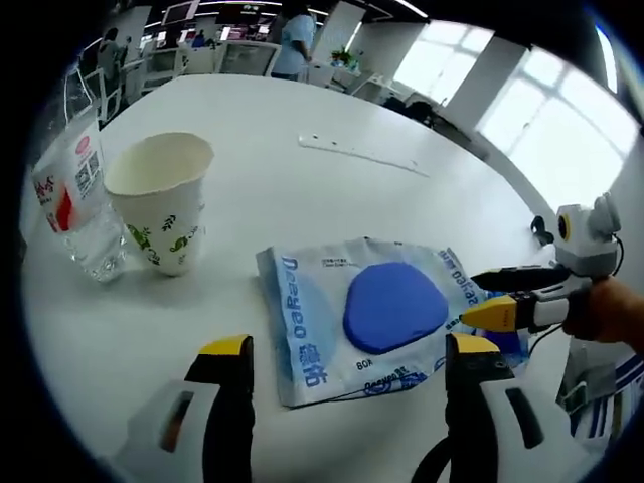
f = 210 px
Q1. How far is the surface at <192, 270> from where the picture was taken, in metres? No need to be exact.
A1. 0.13 metres.

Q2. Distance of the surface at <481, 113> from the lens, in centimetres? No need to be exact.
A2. 190 centimetres.

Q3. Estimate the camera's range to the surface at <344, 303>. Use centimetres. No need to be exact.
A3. 16 centimetres.

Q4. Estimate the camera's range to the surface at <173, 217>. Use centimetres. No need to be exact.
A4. 8 centimetres.

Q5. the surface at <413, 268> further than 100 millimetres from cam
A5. Yes.

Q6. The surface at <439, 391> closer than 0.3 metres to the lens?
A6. Yes.

